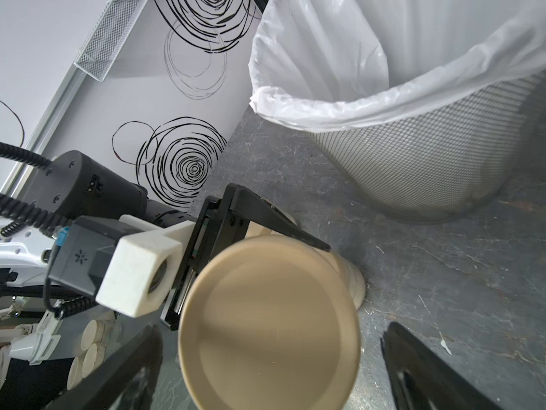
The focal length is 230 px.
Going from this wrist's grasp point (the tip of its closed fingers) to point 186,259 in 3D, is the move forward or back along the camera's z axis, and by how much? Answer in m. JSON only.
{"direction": "forward", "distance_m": 0.079}

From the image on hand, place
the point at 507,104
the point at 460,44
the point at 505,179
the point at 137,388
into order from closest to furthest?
the point at 137,388
the point at 507,104
the point at 460,44
the point at 505,179

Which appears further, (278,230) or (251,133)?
(251,133)

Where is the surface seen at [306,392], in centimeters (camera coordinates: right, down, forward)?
(1.5, 7.5, 9.9)

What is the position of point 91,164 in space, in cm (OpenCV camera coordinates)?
(-13.3, -2.8, 16.8)

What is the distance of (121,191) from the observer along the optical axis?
0.606ft

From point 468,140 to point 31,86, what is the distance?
30.85 inches

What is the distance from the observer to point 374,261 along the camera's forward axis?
36.9cm

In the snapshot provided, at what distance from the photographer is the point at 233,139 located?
750mm

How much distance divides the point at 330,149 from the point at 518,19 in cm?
13.9

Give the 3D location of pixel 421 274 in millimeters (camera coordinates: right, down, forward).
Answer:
(213, 92, 327)

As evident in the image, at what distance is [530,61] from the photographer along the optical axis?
11.3 cm

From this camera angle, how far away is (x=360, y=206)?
0.415 metres

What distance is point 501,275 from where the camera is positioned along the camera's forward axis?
0.278m

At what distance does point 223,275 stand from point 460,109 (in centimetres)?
17.2

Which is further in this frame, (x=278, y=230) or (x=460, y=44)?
(x=460, y=44)

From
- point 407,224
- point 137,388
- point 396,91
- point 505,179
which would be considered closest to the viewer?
point 137,388

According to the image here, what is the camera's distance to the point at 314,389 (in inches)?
3.87

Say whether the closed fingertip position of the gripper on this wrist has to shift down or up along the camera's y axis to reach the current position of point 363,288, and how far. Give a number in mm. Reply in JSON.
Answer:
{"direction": "down", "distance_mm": 67}

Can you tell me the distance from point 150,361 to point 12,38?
0.721 m

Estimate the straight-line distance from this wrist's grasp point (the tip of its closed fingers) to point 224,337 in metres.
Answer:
0.024

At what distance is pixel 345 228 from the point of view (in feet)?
1.371

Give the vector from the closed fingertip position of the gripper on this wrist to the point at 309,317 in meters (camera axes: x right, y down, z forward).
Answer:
(0.015, -0.005, 0.005)

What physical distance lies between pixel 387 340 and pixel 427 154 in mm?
154

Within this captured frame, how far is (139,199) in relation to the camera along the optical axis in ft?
0.651

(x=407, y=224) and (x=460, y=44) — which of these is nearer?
(x=460, y=44)

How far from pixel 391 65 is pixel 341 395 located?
368 mm
